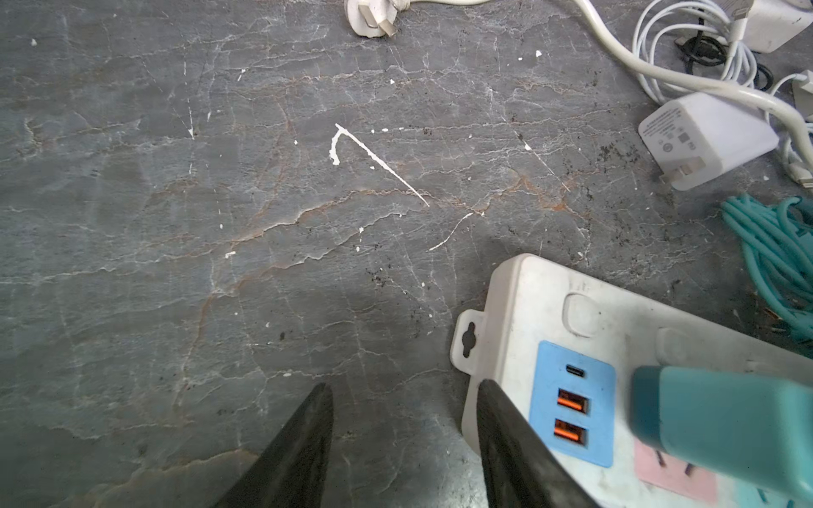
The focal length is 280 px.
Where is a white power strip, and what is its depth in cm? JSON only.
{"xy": [546, 302], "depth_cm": 11.9}
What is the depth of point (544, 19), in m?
0.217
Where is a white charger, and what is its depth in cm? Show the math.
Pixel: (704, 134)
Edges: (688, 94), (726, 172)
Size in the image = sqrt((726 - 688)^2 + (172 - 94)^2) = 87 px
Physical size: about 4.7 cm
Distance from the camera = focal length * physical size / size in the image = 280 * 4.7 / 87 = 15.1 cm
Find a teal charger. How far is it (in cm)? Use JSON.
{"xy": [732, 422], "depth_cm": 8.1}
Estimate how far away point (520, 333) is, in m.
0.113
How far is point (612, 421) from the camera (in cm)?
10.7
